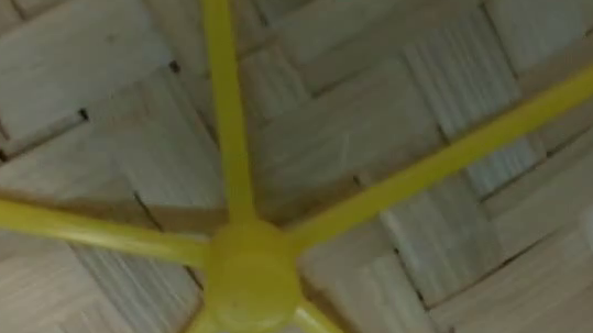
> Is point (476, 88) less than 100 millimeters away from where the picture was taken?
no
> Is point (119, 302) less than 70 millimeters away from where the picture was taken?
no
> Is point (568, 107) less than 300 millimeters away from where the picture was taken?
yes
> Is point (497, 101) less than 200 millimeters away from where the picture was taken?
yes
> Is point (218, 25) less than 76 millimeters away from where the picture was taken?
no
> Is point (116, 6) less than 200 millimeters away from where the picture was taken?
yes
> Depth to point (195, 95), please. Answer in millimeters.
149 millimeters
